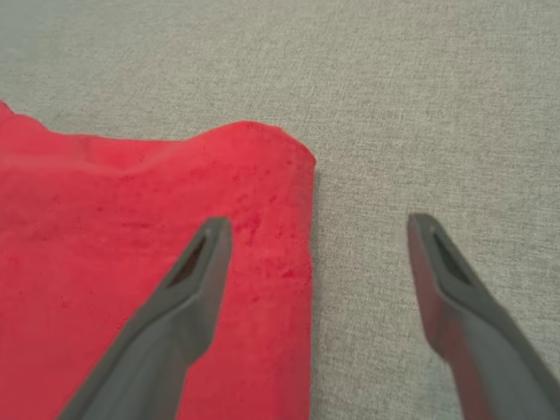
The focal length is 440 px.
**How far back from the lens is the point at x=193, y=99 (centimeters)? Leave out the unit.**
26.1

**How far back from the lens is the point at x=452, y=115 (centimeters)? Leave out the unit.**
20.7

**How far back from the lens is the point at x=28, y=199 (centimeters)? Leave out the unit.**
19.0

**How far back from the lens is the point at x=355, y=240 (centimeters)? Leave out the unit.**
18.7

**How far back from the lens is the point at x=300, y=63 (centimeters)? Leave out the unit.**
25.7

